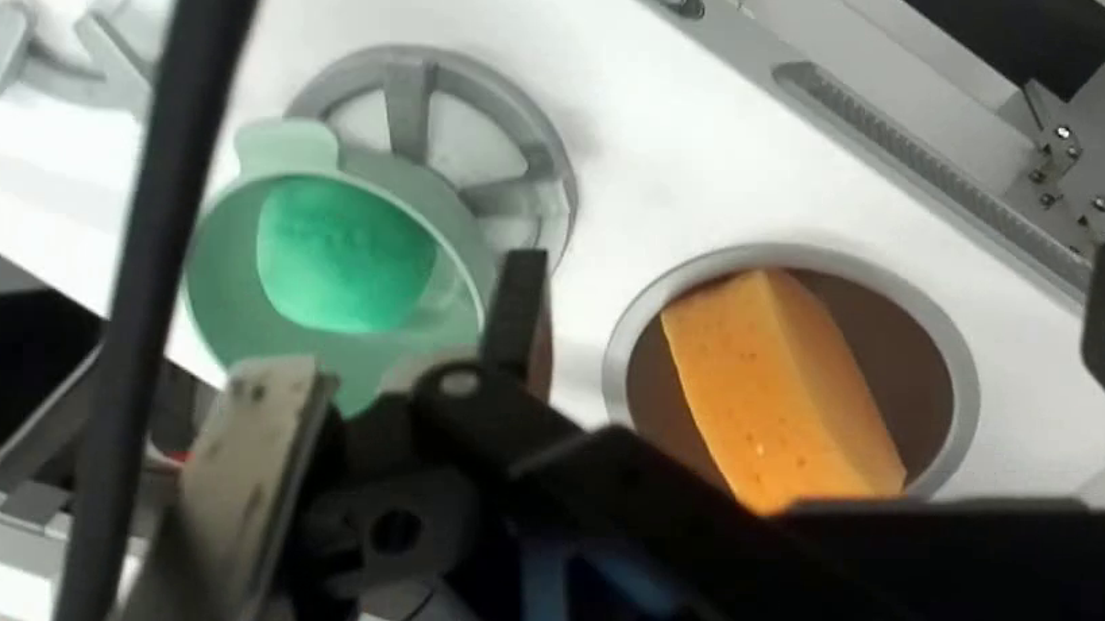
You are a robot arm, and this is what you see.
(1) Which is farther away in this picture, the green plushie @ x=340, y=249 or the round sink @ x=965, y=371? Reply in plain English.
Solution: In terms of distance to the camera, between the green plushie @ x=340, y=249 and the round sink @ x=965, y=371 the larger belongs to the round sink.
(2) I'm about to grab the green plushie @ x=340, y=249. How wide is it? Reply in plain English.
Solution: Width-wise, the green plushie @ x=340, y=249 comes in at 6.2 cm.
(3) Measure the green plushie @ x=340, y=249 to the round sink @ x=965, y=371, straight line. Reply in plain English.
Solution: Between the green plushie @ x=340, y=249 and the round sink @ x=965, y=371, the distance is 25.9 cm.
